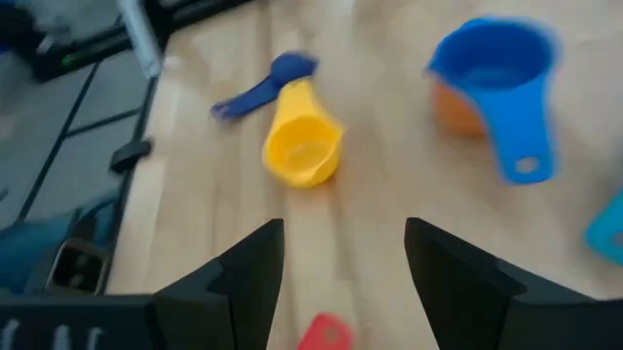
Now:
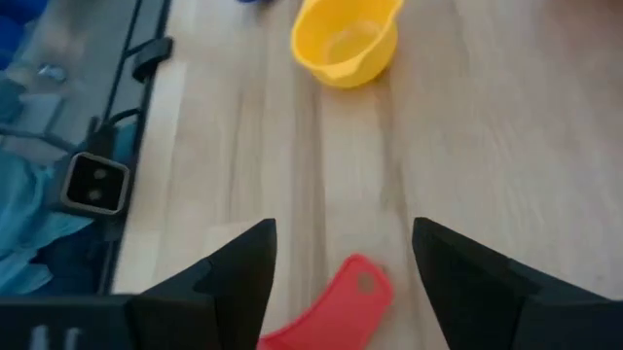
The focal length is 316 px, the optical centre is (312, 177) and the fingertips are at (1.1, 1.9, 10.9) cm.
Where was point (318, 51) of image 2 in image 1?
[283, 159]
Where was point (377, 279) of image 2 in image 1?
[338, 331]
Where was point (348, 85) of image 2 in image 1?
[308, 186]
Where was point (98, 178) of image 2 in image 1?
[79, 266]
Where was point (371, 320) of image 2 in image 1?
out of view
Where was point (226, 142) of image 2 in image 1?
[205, 228]
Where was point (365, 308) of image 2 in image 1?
out of view
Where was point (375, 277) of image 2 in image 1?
[337, 330]
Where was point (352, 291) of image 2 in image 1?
[321, 342]
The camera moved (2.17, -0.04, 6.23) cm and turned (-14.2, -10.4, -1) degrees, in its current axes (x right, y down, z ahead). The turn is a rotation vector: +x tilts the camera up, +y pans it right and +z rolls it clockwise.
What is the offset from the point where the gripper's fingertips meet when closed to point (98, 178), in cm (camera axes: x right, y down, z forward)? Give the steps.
Same point in image 1: (79, 266)
Lens distortion: small
Without the rotation = (79, 266) rotated by (14.2, 10.4, 1) degrees = (163, 177)
Shift in x = 163 - 98 = 65 px
Pixels from centre = 163 - 312 = -149 px
Depth = (focal length * move right - pixels from centre * move ahead) / shift = (316 * 2.17 - (-149) * 6.23) / 65 = (685.72 - (-928.27)) / 65 = 1613.99 / 65 = 24.8 cm
Right of the camera: about -17.0 cm
Down from the camera: about 0.1 cm
Offset = (right, down, depth) - fingertips = (-17.0, 0.1, 24.8) - (1.1, 1.9, 10.9) = (-18.1, -1.8, 13.9) cm
Between the fingers? no
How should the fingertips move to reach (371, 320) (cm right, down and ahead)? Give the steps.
Same point in image 1: out of view, so can't triangulate
Depth by eye: about 14.4 cm
Right of the camera = (x - centre x) * depth / focal length = (371 - 312) * 14.4 / 316 = 2.7 cm
Down from the camera = (y - centre y) * depth / focal length = (320 - 177) * 14.4 / 316 = 6.5 cm
Offset = (right, down, depth) - fingertips = (2.7, 6.5, 14.4) - (1.1, 1.9, 10.9) = (1.6, 4.6, 3.5) cm
Between the fingers? no
